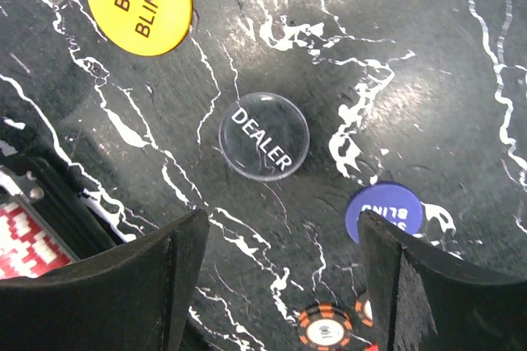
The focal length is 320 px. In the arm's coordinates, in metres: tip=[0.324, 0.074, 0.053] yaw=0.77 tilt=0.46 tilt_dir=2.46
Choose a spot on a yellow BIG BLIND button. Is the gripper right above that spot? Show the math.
Yellow BIG BLIND button: pixel (145, 25)
Going straight down, the gripper lands at: (287, 178)
Gap right in the picture ~ -0.068 m
Gap up in the picture ~ 0.083 m
Picture right, in the arm's axes = (cos(yaw), sin(yaw)) = (cos(0.77), sin(0.77)) = (0.718, 0.696)
Picture up, in the arm's axes = (-sin(yaw), cos(yaw)) = (-0.696, 0.718)
Move = gap right * picture right + gap up * picture up = -0.068 * (0.718, 0.696) + 0.083 * (-0.696, 0.718) = (-0.107, 0.012) m
Target = tip + move = (0.324, 0.074) + (-0.107, 0.012) = (0.217, 0.086) m
Length of the move = sqrt((-0.107)**2 + 0.012**2) = 0.108 m
Lined up (within 0.02 m)? 0.108 >= 0.02, so no
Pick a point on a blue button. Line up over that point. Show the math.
Blue button: pixel (386, 197)
Going straight down, the gripper lands at: (287, 178)
Gap right in the picture ~ 0.060 m
Gap up in the picture ~ -0.010 m
Picture right, in the arm's axes = (cos(yaw), sin(yaw)) = (cos(0.77), sin(0.77)) = (0.718, 0.696)
Picture up, in the arm's axes = (-sin(yaw), cos(yaw)) = (-0.696, 0.718)
Move = gap right * picture right + gap up * picture up = 0.060 * (0.718, 0.696) + (-0.010) * (-0.696, 0.718) = (0.050, 0.035) m
Target = tip + move = (0.324, 0.074) + (0.050, 0.035) = (0.374, 0.109) m
Length of the move = sqrt(0.050**2 + 0.035**2) = 0.061 m
Lined up before moving (within 0.02 m)? 0.061 >= 0.02, so no
